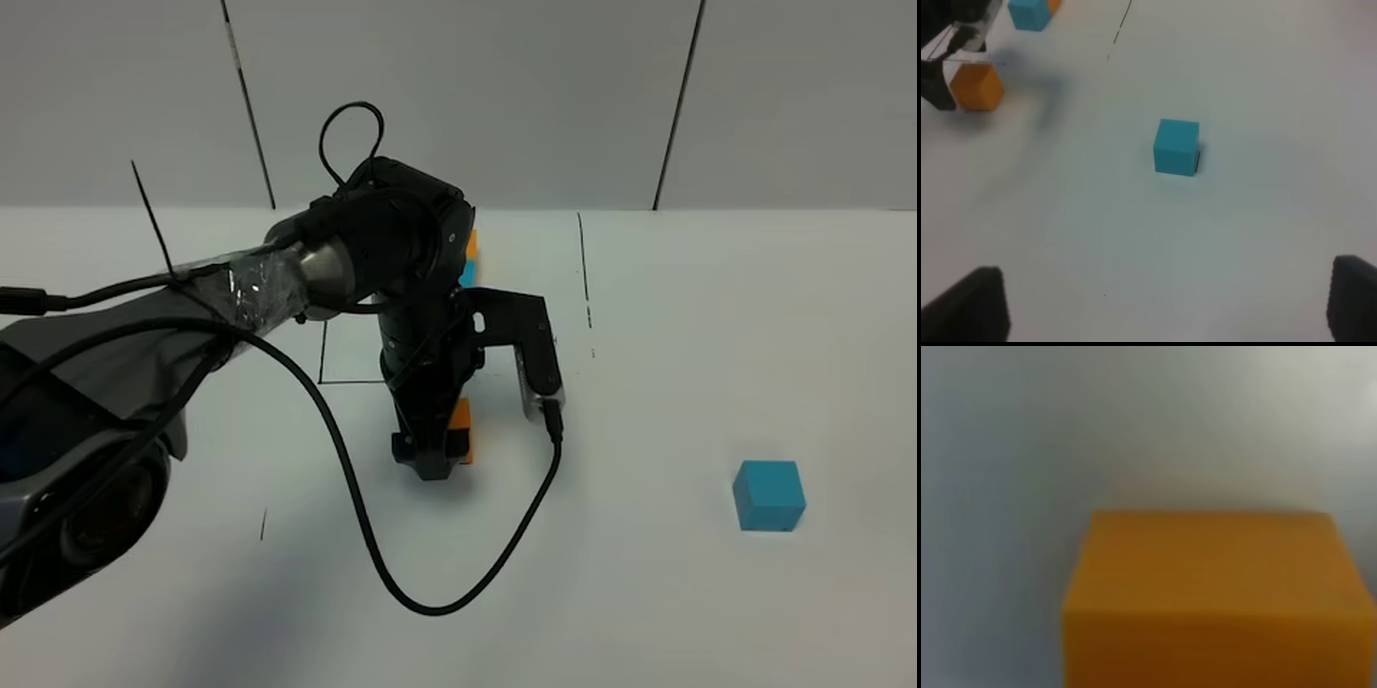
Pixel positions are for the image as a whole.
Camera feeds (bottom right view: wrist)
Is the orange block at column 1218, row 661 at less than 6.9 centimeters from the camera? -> No
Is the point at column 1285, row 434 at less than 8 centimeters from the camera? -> No
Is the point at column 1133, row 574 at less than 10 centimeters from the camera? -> No
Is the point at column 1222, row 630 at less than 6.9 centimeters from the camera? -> No
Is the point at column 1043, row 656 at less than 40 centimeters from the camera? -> Yes
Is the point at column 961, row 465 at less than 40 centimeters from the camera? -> Yes
